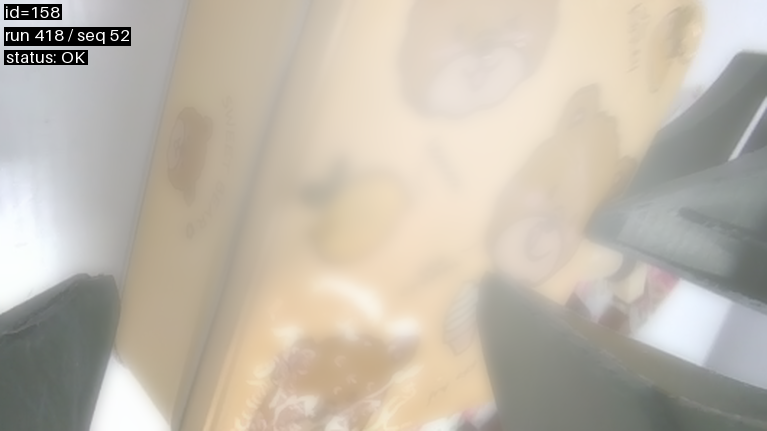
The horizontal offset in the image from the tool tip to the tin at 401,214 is 3 cm to the right.
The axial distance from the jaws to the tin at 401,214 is 3 cm.
